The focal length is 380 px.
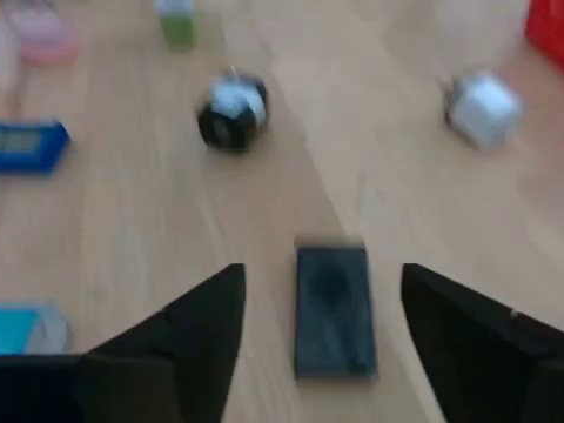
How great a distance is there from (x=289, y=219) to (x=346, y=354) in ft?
0.27

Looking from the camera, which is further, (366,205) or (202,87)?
(202,87)

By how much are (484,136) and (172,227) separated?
195 millimetres

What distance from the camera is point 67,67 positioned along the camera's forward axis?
30.4 centimetres

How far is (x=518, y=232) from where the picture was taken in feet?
0.67

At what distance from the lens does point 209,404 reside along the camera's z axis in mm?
74

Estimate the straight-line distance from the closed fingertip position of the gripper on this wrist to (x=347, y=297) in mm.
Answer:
64

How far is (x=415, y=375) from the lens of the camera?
0.16 m

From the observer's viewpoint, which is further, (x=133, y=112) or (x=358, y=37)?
(x=358, y=37)

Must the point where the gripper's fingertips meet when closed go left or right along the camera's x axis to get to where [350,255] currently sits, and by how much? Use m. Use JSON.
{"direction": "right", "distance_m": 0.021}

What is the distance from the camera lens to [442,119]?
0.838 feet

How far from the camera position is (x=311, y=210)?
21.5cm

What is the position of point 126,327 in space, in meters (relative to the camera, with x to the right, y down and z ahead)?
(-0.073, 0.055, 0.179)

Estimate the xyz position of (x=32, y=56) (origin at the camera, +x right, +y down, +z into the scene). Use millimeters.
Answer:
(-202, -125, 308)

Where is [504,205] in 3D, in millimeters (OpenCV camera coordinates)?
(126, -4, 213)

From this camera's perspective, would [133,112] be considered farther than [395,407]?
Yes

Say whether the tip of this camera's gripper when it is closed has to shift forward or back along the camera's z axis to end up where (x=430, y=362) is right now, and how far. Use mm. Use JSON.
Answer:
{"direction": "back", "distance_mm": 23}

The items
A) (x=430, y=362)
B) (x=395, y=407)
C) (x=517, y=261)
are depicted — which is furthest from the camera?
(x=517, y=261)

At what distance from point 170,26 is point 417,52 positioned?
199mm

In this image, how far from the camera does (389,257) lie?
196 mm

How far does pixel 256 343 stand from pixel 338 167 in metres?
0.12

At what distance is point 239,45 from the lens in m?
0.32

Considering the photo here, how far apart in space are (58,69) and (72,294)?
204 mm

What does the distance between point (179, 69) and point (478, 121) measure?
0.719 feet

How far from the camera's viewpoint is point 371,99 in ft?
0.89

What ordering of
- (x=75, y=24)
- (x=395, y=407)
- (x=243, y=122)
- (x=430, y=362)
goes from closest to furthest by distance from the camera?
(x=430, y=362) < (x=395, y=407) < (x=243, y=122) < (x=75, y=24)

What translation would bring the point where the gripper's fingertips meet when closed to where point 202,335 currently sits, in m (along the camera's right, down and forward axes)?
(-0.026, 0.003, -0.040)
